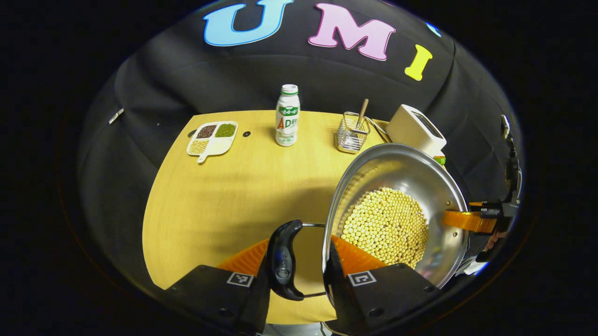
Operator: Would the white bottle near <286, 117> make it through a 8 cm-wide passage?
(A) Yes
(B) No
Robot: A
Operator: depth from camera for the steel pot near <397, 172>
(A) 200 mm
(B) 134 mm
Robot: A
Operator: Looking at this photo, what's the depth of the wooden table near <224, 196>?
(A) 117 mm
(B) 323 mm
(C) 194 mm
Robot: B
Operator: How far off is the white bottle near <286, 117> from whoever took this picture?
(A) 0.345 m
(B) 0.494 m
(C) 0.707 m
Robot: A
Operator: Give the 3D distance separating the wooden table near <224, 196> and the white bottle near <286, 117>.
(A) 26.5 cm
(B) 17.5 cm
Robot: A
